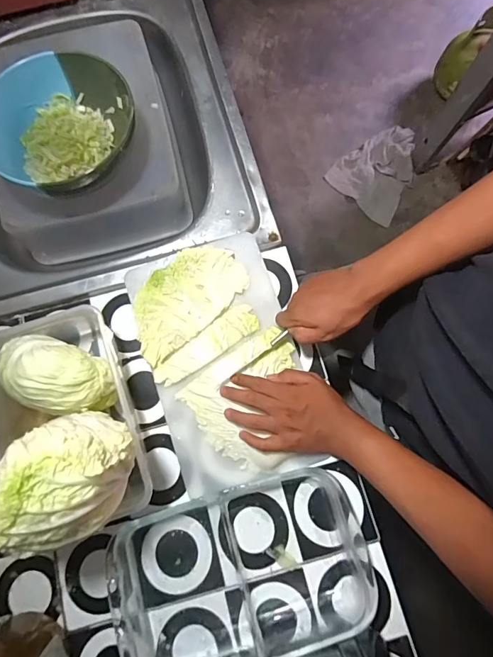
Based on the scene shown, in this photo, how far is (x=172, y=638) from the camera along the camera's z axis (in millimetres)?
513

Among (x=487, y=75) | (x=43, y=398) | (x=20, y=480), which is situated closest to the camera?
(x=20, y=480)

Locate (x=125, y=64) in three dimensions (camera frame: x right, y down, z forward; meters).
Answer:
(-0.189, -0.411, 0.571)

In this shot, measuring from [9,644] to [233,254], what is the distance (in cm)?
52.9

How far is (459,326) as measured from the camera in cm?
36.0

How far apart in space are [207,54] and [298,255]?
2.750 feet

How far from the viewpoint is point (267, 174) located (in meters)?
1.40

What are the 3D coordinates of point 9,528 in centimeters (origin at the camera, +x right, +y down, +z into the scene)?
(-17.1, 14.1, 30.0)

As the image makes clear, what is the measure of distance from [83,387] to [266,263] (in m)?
0.30

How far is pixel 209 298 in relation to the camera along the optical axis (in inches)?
21.92

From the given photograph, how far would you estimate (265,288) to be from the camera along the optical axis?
0.57 metres

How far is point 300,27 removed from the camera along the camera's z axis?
146.8cm

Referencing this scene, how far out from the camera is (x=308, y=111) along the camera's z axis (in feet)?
4.83

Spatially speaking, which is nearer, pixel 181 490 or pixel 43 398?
pixel 43 398

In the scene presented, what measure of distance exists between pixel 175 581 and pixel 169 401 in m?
0.21

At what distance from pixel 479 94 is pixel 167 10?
90.0cm

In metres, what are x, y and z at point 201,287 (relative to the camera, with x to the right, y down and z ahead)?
(-0.065, -0.061, 0.559)

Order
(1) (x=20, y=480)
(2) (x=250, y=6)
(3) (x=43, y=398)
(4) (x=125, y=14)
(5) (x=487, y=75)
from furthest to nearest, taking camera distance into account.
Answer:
(2) (x=250, y=6) > (5) (x=487, y=75) > (4) (x=125, y=14) > (3) (x=43, y=398) > (1) (x=20, y=480)

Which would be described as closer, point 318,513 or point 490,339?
point 490,339

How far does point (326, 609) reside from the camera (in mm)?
523

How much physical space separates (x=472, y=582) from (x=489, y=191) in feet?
1.09

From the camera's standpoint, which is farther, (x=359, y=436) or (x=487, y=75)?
(x=487, y=75)

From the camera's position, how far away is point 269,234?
1.894 ft
